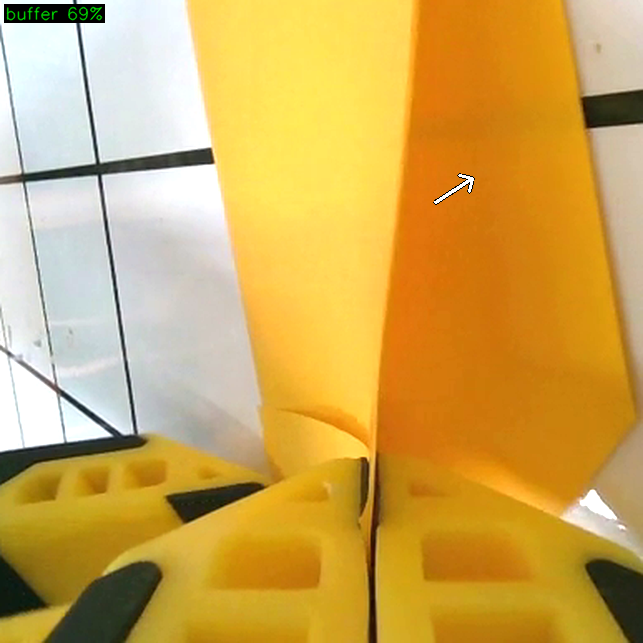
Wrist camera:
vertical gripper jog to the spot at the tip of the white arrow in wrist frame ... Up 4.0 cm.
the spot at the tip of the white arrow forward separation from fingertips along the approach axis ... 2.0 cm.
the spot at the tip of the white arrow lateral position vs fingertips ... Right 1.4 cm.
